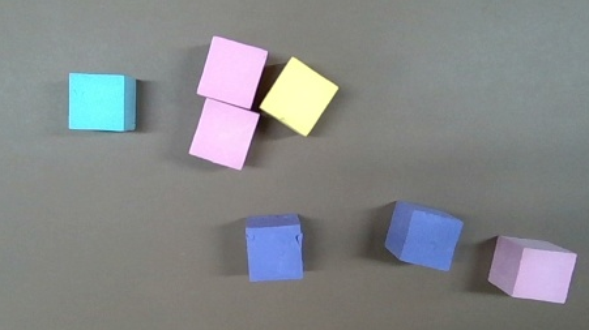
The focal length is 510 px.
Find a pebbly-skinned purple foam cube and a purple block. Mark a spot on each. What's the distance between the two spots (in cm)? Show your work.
Pebbly-skinned purple foam cube: pixel (423, 232), depth ≈ 55.9 cm
Purple block: pixel (226, 127), depth ≈ 54.2 cm
Gap in the image plane ≈ 24.5 cm
Depth gap = 55.9 − 54.2 = 1.7 cm
Straight-line distance = √(gap in the image plane² + depth gap²) = √(24.5² + 1.7²) = 24.6 cm
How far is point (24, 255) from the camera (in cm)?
62.1
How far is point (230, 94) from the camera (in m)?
0.54
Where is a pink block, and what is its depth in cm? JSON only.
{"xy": [530, 270], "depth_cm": 56.6}
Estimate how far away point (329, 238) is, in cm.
62.1
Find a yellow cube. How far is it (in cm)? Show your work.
Location: (295, 101)
Edge pixels: (282, 122), (315, 72)
Apparent span = √((315 − 282)² + (122 − 72)²) = 60 px
True span ≈ 6.3 cm
Distance = focal length × true span ÷ apparent span = 510 × 6.3 ÷ 60 = 53.5 cm
